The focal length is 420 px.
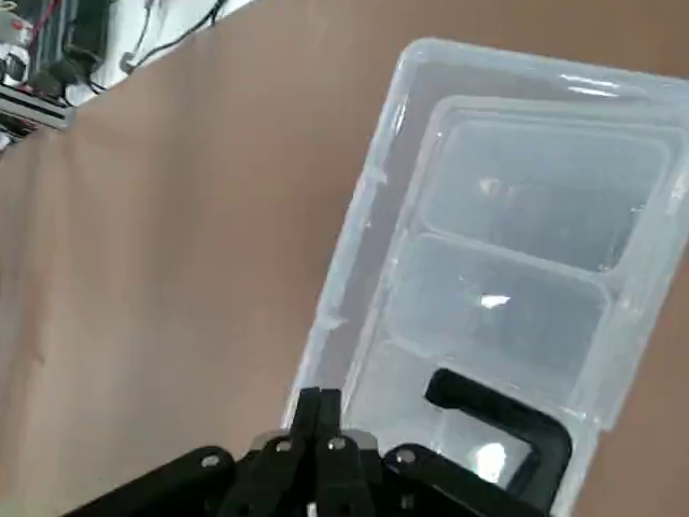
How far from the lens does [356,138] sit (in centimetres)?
36.1

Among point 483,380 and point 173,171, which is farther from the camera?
point 173,171

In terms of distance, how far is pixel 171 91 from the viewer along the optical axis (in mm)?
583

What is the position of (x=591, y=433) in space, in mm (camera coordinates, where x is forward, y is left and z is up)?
(158, -94, -66)

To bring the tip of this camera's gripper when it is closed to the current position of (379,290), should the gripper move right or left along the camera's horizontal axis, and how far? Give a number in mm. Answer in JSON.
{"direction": "right", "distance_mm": 26}

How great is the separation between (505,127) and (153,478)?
0.648 feet

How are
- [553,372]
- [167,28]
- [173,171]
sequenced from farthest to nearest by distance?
1. [167,28]
2. [173,171]
3. [553,372]

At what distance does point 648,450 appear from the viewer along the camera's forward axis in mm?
210

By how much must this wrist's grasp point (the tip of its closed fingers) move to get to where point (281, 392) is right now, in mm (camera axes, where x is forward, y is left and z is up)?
(218, 49, -64)

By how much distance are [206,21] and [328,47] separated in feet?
0.841

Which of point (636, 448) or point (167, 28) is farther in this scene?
point (167, 28)

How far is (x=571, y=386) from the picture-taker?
0.574ft

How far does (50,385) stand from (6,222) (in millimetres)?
538

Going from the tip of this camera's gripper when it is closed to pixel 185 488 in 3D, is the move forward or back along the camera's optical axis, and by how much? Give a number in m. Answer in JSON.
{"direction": "back", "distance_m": 0.062}

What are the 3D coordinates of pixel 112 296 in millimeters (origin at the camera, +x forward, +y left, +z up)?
(606, 341, -53)

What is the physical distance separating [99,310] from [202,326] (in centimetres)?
27.2

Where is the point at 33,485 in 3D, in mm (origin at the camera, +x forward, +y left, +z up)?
(688, 517, -373)

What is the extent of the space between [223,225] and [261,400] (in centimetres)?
19.3

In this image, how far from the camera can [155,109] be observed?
1.986 ft

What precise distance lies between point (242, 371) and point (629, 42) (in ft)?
1.294

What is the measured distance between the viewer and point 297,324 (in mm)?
373

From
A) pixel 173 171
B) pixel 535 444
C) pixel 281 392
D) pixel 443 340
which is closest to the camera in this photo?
pixel 535 444

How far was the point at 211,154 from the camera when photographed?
1.630 feet

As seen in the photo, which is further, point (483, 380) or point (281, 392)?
point (281, 392)

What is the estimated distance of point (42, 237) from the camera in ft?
2.747

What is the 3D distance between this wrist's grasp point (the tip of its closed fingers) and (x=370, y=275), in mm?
79

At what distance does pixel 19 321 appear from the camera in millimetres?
851
